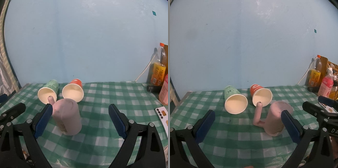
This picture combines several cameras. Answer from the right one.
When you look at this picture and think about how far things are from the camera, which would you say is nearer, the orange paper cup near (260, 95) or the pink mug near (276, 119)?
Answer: pink mug
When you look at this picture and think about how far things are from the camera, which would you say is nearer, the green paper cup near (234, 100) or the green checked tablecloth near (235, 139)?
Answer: green checked tablecloth
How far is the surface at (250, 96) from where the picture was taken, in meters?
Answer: 0.411
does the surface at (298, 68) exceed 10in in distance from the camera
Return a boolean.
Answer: True
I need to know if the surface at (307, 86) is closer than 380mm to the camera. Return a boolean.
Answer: False
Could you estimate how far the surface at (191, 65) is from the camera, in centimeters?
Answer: 34.9
